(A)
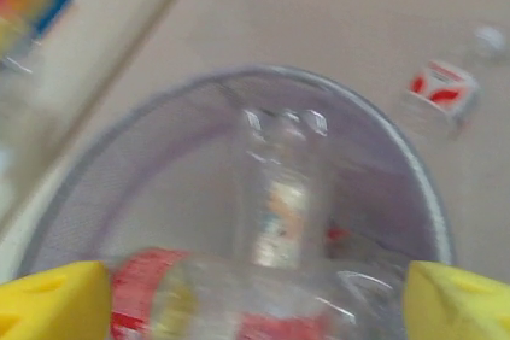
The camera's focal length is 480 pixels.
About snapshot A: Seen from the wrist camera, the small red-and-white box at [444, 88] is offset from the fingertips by 7.5 in right.
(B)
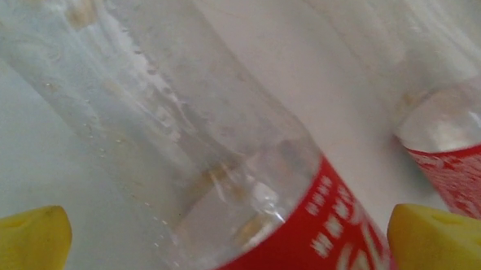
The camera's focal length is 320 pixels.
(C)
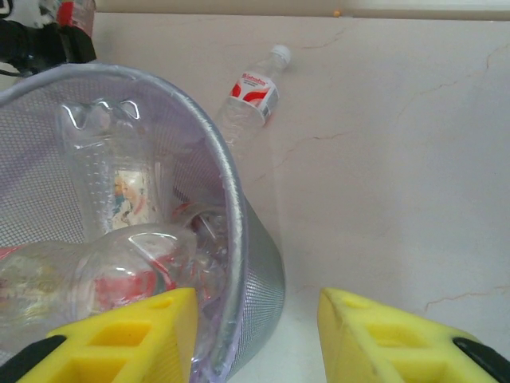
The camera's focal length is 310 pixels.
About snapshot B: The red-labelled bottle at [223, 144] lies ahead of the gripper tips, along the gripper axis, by 1.9 in.
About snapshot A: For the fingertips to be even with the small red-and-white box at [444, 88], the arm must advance 14.8 in.
